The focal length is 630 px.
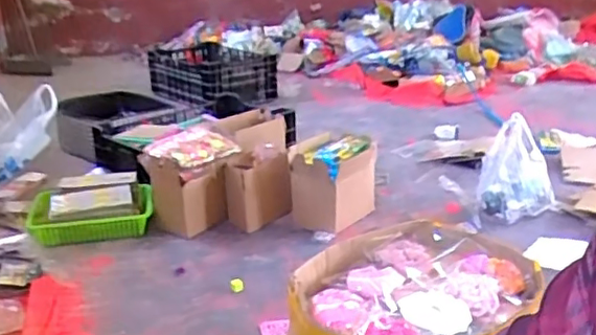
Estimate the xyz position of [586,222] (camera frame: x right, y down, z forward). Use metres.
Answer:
(0.819, 0.156, 1.782)

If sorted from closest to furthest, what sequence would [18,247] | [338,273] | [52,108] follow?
[338,273], [18,247], [52,108]

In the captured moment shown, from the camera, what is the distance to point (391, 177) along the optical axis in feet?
7.16

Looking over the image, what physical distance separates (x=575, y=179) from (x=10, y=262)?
1.77 m

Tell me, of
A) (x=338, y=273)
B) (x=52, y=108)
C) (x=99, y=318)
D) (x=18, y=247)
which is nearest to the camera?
(x=338, y=273)

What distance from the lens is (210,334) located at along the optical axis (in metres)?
1.40

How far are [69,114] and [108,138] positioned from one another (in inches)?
20.02

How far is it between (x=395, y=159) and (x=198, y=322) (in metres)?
1.18

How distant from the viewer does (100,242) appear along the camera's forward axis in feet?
5.84

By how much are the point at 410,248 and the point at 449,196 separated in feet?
3.32

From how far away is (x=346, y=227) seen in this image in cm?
183.6

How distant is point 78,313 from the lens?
1452 millimetres

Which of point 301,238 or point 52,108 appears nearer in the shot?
point 301,238

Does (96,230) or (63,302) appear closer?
(63,302)

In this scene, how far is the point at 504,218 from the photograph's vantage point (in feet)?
5.99

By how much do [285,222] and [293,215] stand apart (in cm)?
3.1

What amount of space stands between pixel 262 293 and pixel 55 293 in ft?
1.62

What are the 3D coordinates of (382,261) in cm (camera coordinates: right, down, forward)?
(14.8, 16.4, 109.9)

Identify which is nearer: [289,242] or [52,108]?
[289,242]

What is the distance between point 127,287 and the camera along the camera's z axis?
1546mm

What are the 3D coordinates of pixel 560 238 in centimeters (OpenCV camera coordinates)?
(72.2, 19.4, 172.2)

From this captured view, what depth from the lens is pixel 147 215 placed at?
1.79m

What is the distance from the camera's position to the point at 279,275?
1.58 metres
